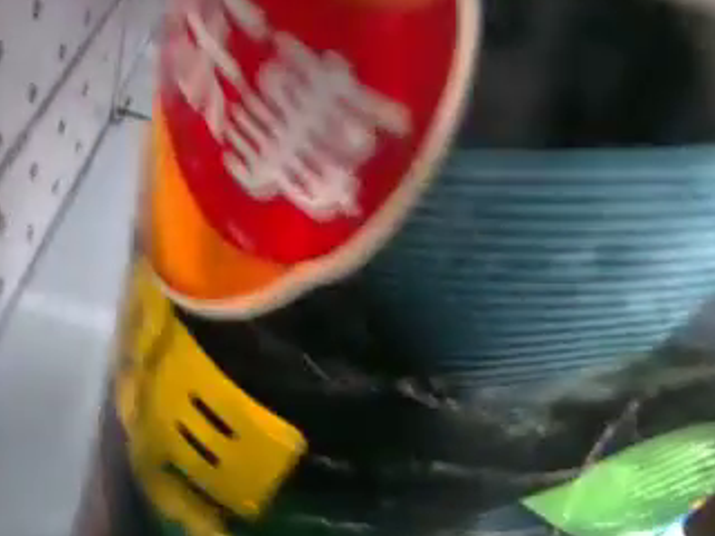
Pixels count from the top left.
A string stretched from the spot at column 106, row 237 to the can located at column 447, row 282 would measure 216mm.
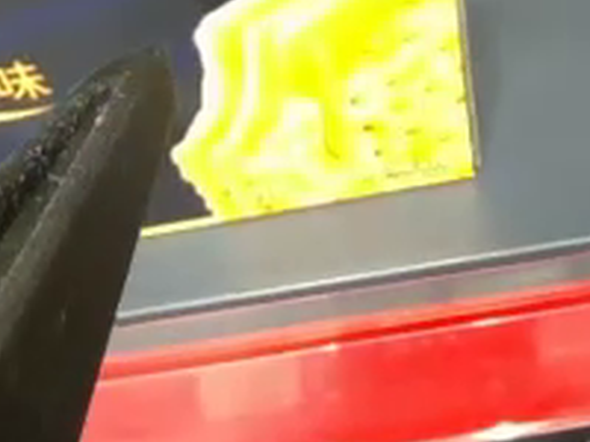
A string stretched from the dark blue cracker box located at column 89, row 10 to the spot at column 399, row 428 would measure 114mm.
